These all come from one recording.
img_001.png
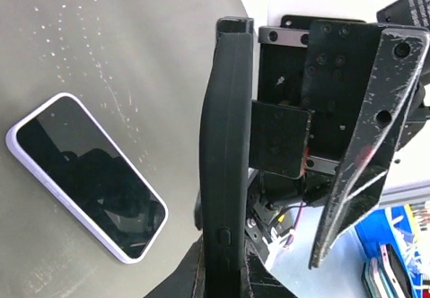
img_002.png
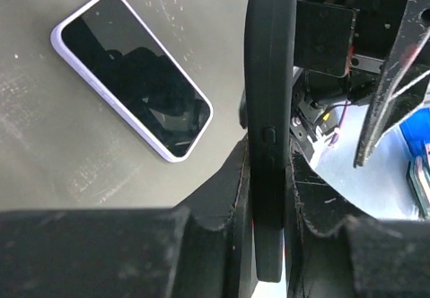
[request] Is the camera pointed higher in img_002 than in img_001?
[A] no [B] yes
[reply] A
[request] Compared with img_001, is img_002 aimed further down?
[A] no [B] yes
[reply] B
